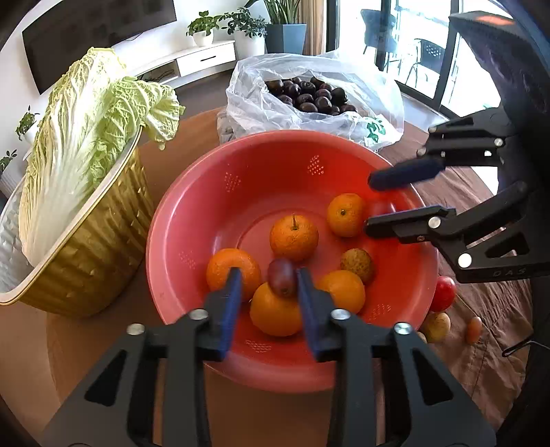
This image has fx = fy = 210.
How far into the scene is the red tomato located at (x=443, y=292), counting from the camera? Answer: 11.6 cm.
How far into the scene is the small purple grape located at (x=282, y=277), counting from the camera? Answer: 11.6 cm.
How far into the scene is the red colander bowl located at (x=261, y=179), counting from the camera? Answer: 19.2 cm.
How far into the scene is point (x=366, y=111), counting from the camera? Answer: 25.7 cm.
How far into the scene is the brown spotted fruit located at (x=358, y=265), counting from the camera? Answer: 14.1 cm.
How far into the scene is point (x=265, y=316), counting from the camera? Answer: 11.6 cm.
